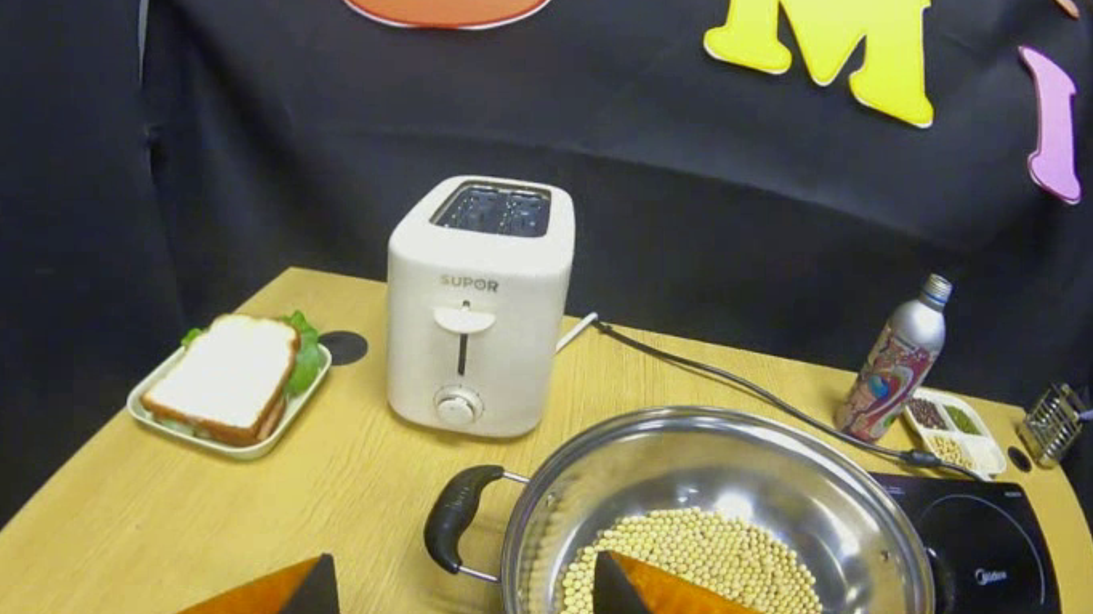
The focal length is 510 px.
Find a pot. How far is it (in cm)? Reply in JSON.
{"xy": [680, 456], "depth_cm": 32.3}
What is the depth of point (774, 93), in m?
0.480
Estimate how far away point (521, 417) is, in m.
0.358
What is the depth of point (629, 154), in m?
0.549
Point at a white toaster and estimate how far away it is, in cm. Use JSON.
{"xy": [488, 234], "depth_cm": 33.6}
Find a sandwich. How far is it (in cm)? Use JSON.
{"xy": [223, 387], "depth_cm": 33.5}
